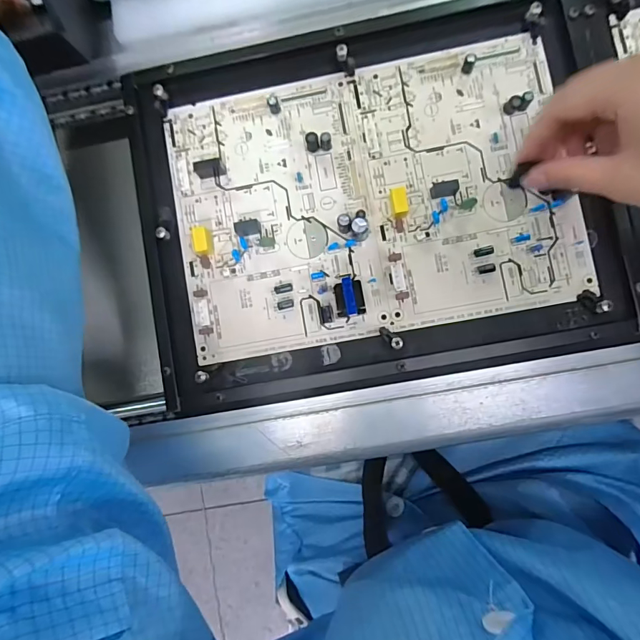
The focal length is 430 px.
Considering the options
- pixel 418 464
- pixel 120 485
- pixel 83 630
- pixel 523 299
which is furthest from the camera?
pixel 418 464

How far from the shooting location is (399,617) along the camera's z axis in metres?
0.224

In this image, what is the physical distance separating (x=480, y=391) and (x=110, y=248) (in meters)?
0.378

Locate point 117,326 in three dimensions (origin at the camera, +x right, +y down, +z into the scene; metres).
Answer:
(-0.203, 0.006, 0.428)

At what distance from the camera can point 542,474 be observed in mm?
412

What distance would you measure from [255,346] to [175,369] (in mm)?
60

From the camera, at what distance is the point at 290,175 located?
0.323m

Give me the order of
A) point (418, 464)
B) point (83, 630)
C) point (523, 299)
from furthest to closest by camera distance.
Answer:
1. point (418, 464)
2. point (523, 299)
3. point (83, 630)

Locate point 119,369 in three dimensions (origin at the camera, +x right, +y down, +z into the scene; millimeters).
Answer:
(-202, 50, 430)

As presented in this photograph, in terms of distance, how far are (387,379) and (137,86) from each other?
29.1 centimetres

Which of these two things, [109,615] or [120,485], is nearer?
[109,615]

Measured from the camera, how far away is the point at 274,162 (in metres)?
0.323

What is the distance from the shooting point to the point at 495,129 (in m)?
0.311

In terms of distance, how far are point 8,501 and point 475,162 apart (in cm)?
33.3

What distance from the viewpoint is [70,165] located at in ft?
1.439

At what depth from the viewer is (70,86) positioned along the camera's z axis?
1.119 ft

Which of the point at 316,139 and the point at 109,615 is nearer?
the point at 109,615

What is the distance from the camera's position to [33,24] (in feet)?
1.004

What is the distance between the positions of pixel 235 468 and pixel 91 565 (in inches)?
5.06

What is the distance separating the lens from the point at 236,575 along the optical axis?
1.022 meters

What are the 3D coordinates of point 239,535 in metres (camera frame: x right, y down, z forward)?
(-0.196, 0.524, 1.040)

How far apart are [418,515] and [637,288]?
27.1 cm

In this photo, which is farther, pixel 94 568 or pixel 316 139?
pixel 316 139
